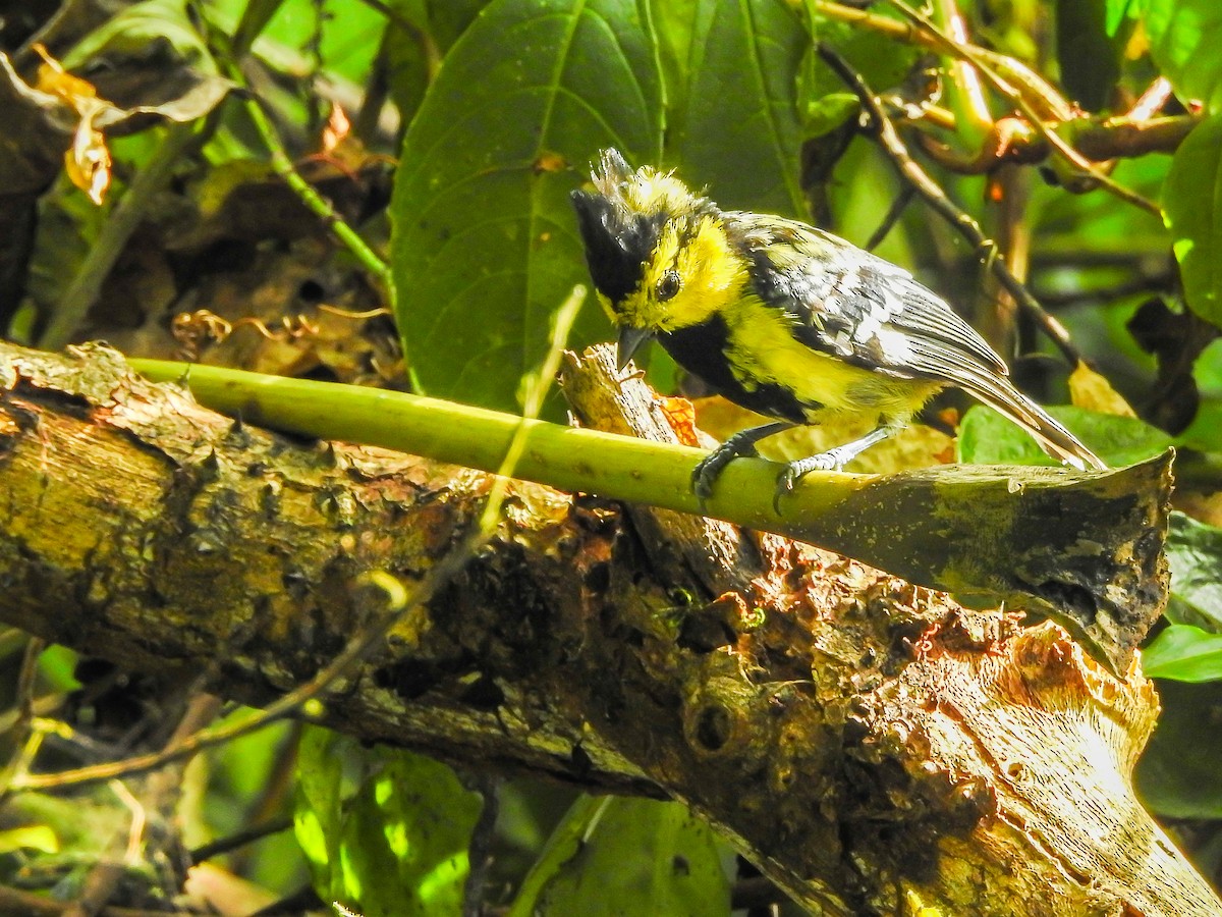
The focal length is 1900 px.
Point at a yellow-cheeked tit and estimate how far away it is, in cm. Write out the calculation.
Position in the image: (786, 318)
Edges: (580, 226), (1101, 465)
Span in pixels = √((1101 - 580)² + (465 - 226)²) = 573 px
Actual span ≈ 13.2 cm
Depth = focal length × actual span / span in pixels = 1900 × 13.2 / 573 = 43.8 cm
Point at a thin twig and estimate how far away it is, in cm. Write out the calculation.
Position in the image: (946, 204)
Edges: (819, 45), (1075, 363)
Span in pixels = √((1075 - 819)² + (363 - 45)²) = 408 px
Actual span ≈ 10.8 cm
Depth = focal length × actual span / span in pixels = 1900 × 10.8 / 408 = 50.3 cm
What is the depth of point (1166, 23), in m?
0.454
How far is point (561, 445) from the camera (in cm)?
36.7
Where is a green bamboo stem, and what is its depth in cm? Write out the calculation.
Position in the image: (835, 509)
Edges: (139, 363), (1165, 569)
Span in pixels = √((1165 - 139)² + (569 - 363)²) = 1046 px
Actual span ≈ 19.2 cm
Depth = focal length × actual span / span in pixels = 1900 × 19.2 / 1046 = 34.9 cm
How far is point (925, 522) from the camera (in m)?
0.347
